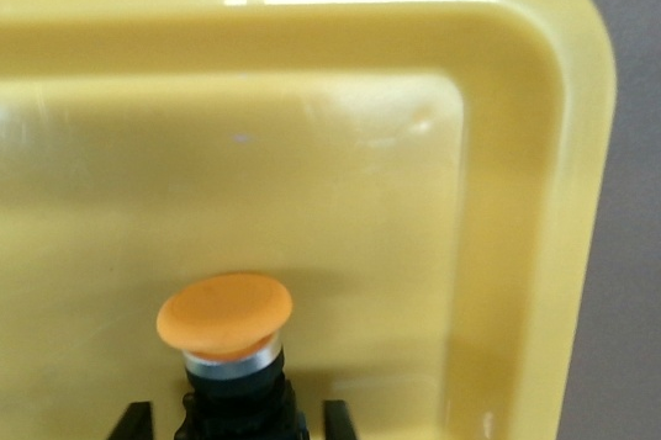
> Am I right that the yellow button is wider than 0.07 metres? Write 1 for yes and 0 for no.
0
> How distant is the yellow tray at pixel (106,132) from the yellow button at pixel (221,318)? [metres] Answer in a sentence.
The distance of the yellow button at pixel (221,318) from the yellow tray at pixel (106,132) is about 0.064 metres.
